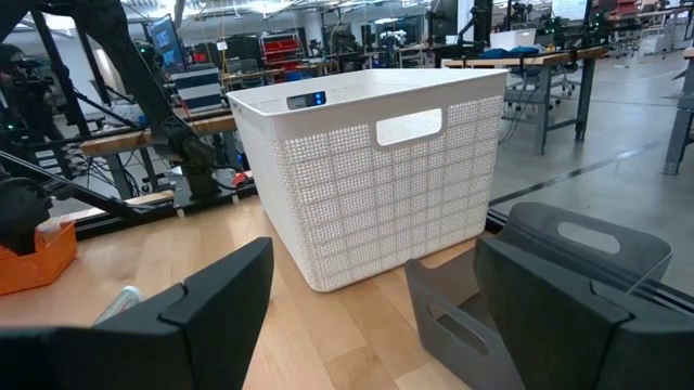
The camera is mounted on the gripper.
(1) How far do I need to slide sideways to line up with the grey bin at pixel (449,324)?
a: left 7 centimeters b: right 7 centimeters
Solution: b
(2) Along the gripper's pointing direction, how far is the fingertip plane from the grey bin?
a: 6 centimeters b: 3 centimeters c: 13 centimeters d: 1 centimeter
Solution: c
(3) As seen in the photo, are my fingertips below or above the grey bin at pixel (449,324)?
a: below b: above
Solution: b
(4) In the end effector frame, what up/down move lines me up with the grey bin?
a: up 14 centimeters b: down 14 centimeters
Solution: b
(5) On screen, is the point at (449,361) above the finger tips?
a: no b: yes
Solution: a
